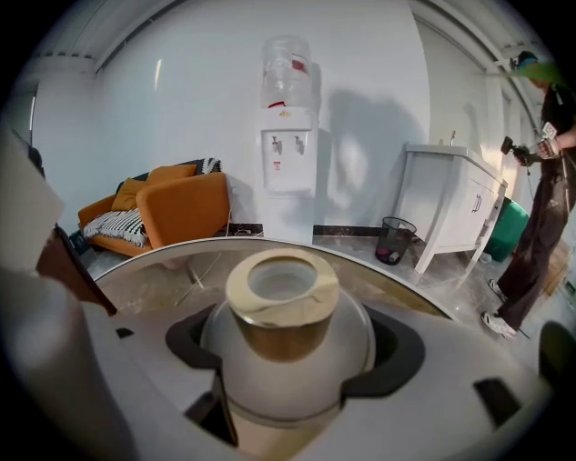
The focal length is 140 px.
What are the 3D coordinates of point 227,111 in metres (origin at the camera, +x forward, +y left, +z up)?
(0.801, 0.463, 0.903)

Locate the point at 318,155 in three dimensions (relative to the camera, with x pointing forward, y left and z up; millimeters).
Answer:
(912, -223, 540)

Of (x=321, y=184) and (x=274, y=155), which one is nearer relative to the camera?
(x=274, y=155)

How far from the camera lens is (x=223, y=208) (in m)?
1.062

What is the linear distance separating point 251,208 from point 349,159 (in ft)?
2.882

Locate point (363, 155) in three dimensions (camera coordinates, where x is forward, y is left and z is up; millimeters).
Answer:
(873, -560, 562)

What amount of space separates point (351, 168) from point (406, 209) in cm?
55.1

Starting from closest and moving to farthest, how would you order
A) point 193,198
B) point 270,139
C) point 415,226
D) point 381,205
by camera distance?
point 270,139 < point 193,198 < point 415,226 < point 381,205

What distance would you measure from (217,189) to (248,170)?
0.936ft

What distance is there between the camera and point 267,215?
2.656ft

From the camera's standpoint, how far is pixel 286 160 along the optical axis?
67.1 centimetres

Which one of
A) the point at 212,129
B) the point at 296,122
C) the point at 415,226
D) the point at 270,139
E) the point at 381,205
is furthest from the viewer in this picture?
the point at 381,205

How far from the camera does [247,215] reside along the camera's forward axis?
1196mm

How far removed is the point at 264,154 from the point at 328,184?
558 mm

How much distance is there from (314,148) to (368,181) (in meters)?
0.598

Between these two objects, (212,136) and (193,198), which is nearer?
(193,198)

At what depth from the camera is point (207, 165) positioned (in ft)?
3.073

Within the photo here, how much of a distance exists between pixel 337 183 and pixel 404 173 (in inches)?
23.02

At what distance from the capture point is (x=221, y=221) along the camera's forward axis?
40.94 inches

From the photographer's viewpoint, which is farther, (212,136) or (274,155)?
(212,136)

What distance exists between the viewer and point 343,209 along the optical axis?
1.087 m

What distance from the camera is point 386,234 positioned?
843 millimetres

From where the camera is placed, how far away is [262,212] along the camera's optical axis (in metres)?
0.801
